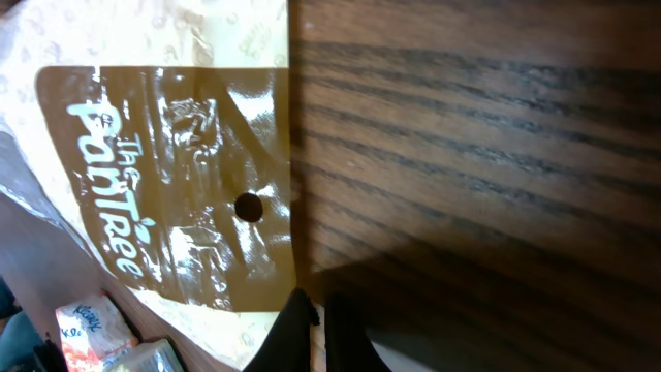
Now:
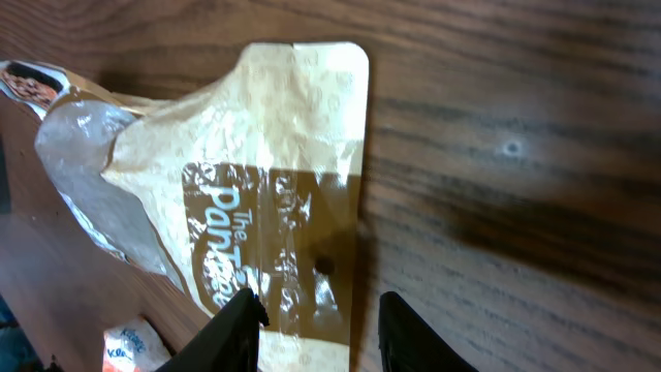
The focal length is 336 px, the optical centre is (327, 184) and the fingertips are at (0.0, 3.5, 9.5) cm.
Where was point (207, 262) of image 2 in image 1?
[99, 217]
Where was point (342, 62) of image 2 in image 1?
out of view
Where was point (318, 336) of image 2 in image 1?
[255, 307]
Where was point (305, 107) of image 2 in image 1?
out of view
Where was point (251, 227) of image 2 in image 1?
[143, 161]
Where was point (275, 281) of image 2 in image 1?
[187, 237]
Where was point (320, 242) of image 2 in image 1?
[240, 175]
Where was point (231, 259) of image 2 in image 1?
[126, 210]
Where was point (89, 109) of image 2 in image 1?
out of view
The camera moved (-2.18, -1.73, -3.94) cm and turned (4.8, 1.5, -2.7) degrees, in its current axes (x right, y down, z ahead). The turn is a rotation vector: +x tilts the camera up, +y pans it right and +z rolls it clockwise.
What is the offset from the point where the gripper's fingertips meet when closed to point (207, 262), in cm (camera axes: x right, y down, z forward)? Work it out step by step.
In image 1: (99, 217)
Lens distortion: small
With the camera's turn undone = (99, 217) rotated by (-4.8, -1.5, 2.7) degrees = (81, 235)
Shift in x = 81 - 207 = -126 px
Pixels from centre = 81 - 327 = -246 px
Depth = (focal length · move right - pixels from centre · move ahead) / shift = (336 · (-2.18) - (-246) · (-3.94)) / (-126) = (-732.48 - 969.24) / (-126) = -1701.72 / (-126) = 13.5 cm
Right of the camera = (x - centre x) · depth / focal length = (207 - 327) · 13.5 / 336 = -4.8 cm
Down from the camera = (y - centre y) · depth / focal length = (262 - 184) · 13.5 / 336 = 3.1 cm
Offset = (right, down, depth) - fingertips = (-4.8, 3.1, 13.5) - (0.0, 3.5, 9.5) = (-4.8, -0.4, 4.0) cm
Between the fingers? no
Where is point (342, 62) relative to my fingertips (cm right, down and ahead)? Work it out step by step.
In image 1: out of view, so can't triangulate
Depth by eye ≈ 11.3 cm
Right of the camera = (x - centre x) · depth / focal length = (342 - 327) · 11.3 / 336 = 0.5 cm
Down from the camera = (y - centre y) · depth / focal length = (62 - 184) · 11.3 / 336 = -4.1 cm
Offset = (right, down, depth) - fingertips = (0.5, -4.1, 11.3) - (0.0, 3.5, 9.5) = (0.5, -7.6, 1.8) cm
Between the fingers? no
